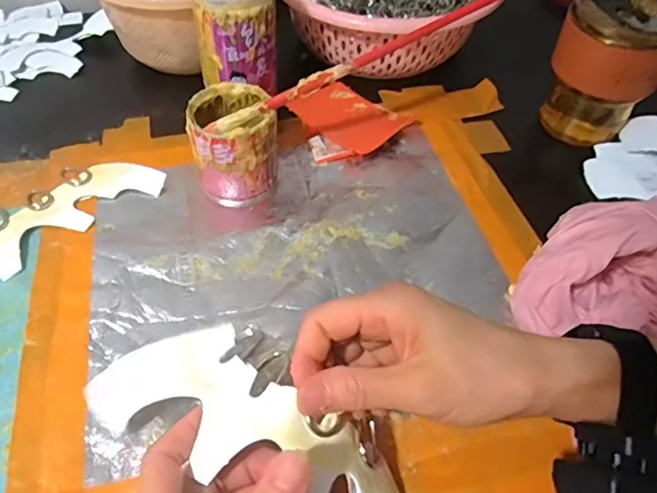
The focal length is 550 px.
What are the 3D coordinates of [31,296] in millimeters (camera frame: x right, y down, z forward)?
(-204, 34, 366)

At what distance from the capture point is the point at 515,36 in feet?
2.157

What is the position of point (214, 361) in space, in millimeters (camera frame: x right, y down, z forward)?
(-63, 63, 304)

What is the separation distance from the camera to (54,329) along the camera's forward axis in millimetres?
352

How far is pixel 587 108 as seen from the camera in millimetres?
459

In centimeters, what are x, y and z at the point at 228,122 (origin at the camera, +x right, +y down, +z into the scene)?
(-7.2, -9.0, 39.0)

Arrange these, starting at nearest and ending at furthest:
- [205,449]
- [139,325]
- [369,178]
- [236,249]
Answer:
[205,449] < [139,325] < [236,249] < [369,178]

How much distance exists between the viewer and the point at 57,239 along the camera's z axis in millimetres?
395

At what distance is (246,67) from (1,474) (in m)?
0.319

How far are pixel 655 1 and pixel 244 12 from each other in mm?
306

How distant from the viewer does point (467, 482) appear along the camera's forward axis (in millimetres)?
318

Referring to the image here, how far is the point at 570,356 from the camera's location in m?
0.274

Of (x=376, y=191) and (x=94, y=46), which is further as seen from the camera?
(x=94, y=46)

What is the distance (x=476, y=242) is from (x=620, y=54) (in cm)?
16.9

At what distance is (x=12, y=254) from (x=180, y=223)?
12.2cm

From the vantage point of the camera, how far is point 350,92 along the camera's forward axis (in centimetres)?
51.6

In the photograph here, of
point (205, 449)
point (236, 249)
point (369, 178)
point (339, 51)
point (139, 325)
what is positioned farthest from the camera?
point (339, 51)

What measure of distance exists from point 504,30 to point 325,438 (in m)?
0.568

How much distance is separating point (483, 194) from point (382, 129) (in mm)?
104

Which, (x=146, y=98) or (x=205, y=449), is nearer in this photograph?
(x=205, y=449)

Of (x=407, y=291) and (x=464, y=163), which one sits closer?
(x=407, y=291)

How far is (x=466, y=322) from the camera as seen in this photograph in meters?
0.273

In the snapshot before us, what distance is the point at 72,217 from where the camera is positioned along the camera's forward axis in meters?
0.407
